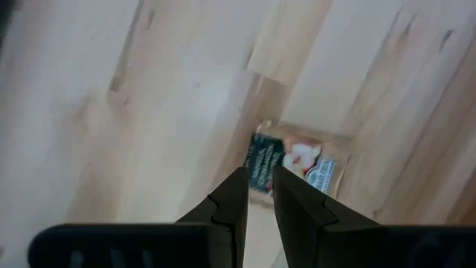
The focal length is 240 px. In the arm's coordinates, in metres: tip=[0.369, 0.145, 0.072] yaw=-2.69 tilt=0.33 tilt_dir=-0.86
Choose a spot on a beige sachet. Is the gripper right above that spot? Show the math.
Beige sachet: pixel (292, 163)
Going straight down, the gripper lands at: (262, 159)
Error right in the picture ≈ 0.023 m
Error up in the picture ≈ -0.003 m
Picture right, in the arm's axes = (cos(yaw), sin(yaw)) = (cos(-2.69), sin(-2.69)) = (-0.900, -0.436)
Picture up, in the arm's axes = (-sin(yaw), cos(yaw)) = (0.436, -0.900)
Move = error right × picture right + error up × picture up = 0.023 × (-0.900, -0.436) + (-0.003) × (0.436, -0.900) = (-0.022, -0.007) m
Target = tip + move = (0.369, 0.145) + (-0.022, -0.007) = (0.347, 0.138) m
Length of the move = √((-0.022)² + (-0.007)²) = 0.023 m
Lined up (within 0.02 m)? 0.023 ≥ 0.02, so no
